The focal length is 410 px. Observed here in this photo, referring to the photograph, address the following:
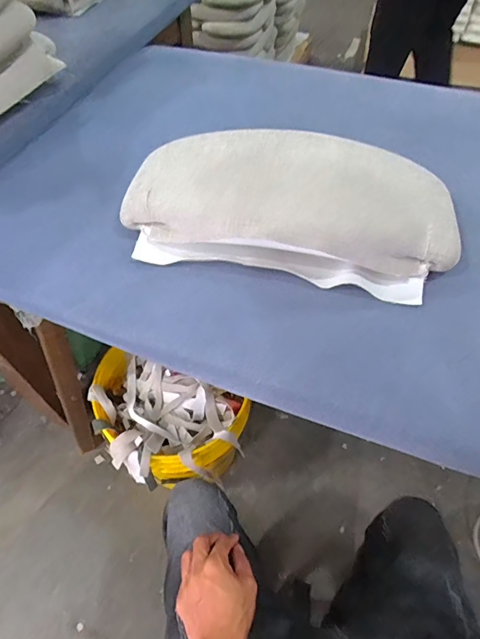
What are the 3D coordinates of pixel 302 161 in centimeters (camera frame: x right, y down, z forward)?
(8.6, -21.7, 55.6)

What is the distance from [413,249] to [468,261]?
8.6 cm

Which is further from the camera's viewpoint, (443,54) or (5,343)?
(443,54)

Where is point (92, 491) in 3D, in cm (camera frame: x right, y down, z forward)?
(-38.7, 45.0, 106.2)

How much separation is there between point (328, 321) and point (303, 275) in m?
0.068

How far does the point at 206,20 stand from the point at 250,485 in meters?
1.928

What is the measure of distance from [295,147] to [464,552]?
1.061m

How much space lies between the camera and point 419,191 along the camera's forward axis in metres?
0.543

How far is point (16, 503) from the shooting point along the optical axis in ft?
3.421

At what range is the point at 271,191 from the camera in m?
0.514

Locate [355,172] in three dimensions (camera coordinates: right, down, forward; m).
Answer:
(0.156, -0.198, 0.547)

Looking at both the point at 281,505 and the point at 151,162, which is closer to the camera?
the point at 151,162

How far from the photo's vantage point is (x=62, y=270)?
1.688 ft

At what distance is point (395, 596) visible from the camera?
51.5 cm

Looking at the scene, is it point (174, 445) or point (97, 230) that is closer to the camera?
point (97, 230)

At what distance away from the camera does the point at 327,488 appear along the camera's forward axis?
1035 mm

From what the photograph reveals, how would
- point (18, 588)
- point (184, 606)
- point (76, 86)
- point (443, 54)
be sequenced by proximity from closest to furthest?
point (184, 606) → point (76, 86) → point (18, 588) → point (443, 54)

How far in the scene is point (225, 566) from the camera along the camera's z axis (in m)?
0.482

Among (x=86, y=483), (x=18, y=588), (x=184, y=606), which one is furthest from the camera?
(x=86, y=483)

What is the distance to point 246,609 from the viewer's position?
45.8cm

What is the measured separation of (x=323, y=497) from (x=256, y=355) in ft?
2.420

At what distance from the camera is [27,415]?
1199 mm

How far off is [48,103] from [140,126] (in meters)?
0.159
